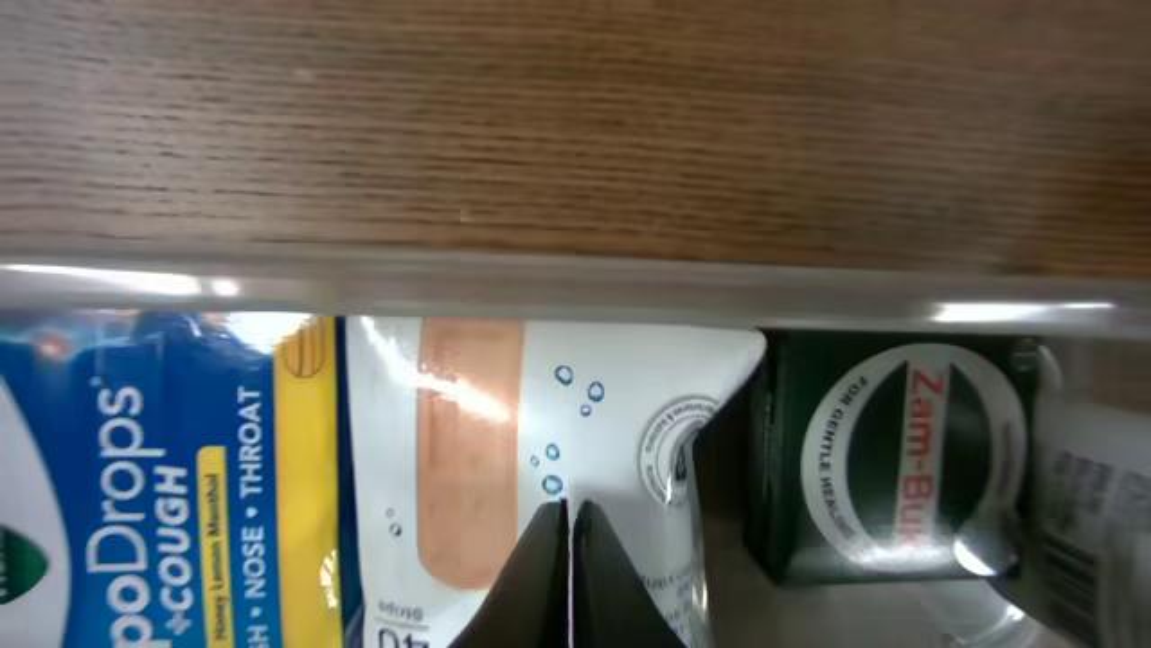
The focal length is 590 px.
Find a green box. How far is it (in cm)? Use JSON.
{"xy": [892, 411], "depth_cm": 13.0}
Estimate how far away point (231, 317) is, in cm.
11.5
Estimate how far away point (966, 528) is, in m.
0.14
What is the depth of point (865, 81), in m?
0.15
